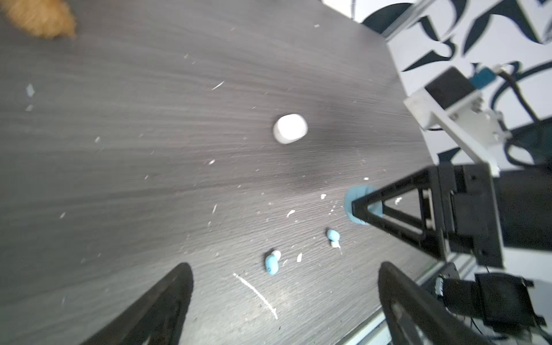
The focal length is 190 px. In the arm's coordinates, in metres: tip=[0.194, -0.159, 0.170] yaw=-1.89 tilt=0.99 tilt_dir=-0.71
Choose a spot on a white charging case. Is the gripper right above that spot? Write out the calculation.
White charging case: at (289, 128)
Spot straight below the gripper: (210, 264)
Offset right in the image ~ 0.091 m
Offset up in the image ~ 0.185 m
Image right, in the arm's axes = (cos(yaw), sin(yaw)) = (cos(-1.89), sin(-1.89)) = (-0.314, -0.949)
Image up, in the arm's axes = (-sin(yaw), cos(yaw)) = (0.949, -0.314)
Move = offset right * image right + offset up * image up = 0.091 * (-0.314, -0.949) + 0.185 * (0.949, -0.314) = (0.147, -0.144) m
Goal = tip + move = (0.194, -0.159) + (0.147, -0.144) = (0.341, -0.303) m
Distance to move = sqrt(0.147**2 + (-0.144)**2) = 0.206 m
Lined up (within 0.02 m)? 0.206 >= 0.02, so no
